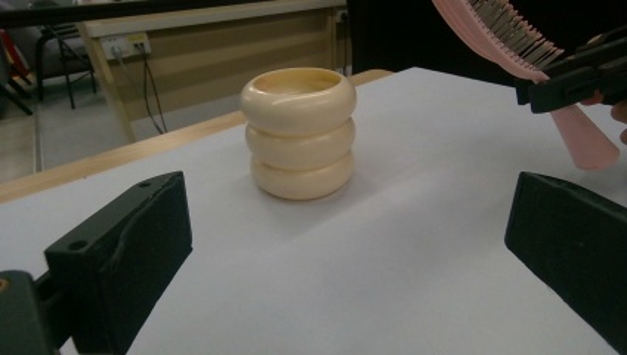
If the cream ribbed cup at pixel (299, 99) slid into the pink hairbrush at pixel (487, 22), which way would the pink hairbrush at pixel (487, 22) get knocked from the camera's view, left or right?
Right

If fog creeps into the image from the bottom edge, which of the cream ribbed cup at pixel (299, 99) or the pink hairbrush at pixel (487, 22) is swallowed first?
The cream ribbed cup

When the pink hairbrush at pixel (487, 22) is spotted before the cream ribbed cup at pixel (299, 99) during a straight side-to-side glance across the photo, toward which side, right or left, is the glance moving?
Left

